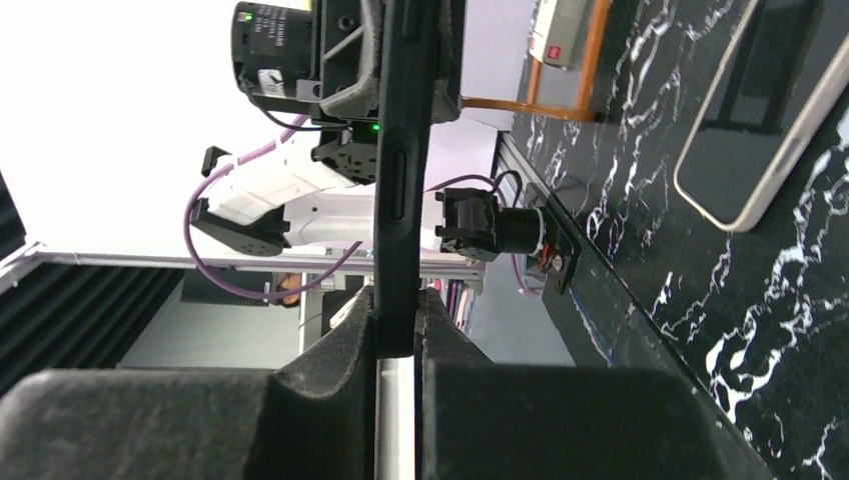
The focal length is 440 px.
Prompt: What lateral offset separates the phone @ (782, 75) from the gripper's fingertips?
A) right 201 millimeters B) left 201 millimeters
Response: A

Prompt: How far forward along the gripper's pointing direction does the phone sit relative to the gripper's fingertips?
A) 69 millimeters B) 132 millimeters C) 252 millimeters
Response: B

